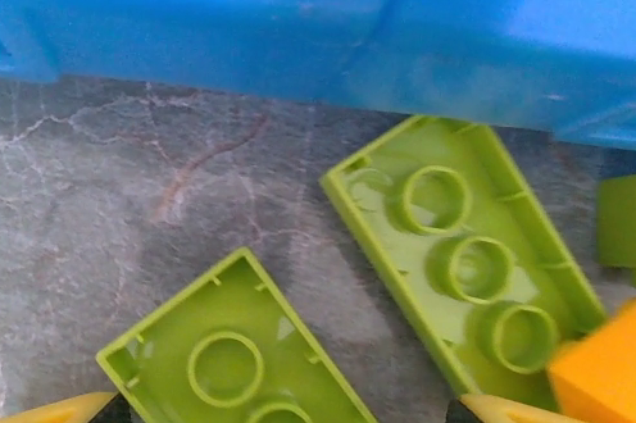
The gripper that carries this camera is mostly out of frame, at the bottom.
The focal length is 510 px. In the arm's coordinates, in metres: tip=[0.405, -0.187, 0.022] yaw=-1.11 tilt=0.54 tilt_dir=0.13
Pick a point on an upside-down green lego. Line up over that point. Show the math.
Upside-down green lego: at (277, 415)
Going straight down, the gripper lands at: (287, 415)
Error right in the picture ≈ -0.001 m
Error up in the picture ≈ 0.000 m
Picture right, in the arm's axes = (cos(yaw), sin(yaw)) = (cos(-1.11), sin(-1.11)) = (0.445, -0.896)
Picture up, in the arm's axes = (-sin(yaw), cos(yaw)) = (0.896, 0.445)
Move = error right × picture right + error up × picture up = -0.001 × (0.445, -0.896) + 0.000 × (0.896, 0.445) = (0.000, 0.001) m
Target = tip + move = (0.405, -0.187) + (0.000, 0.001) = (0.405, -0.186) m
Length of the move = √(0.000² + 0.001²) = 0.001 m
Lined up before the move (within 0.02 m)? 0.001 < 0.02, so yes
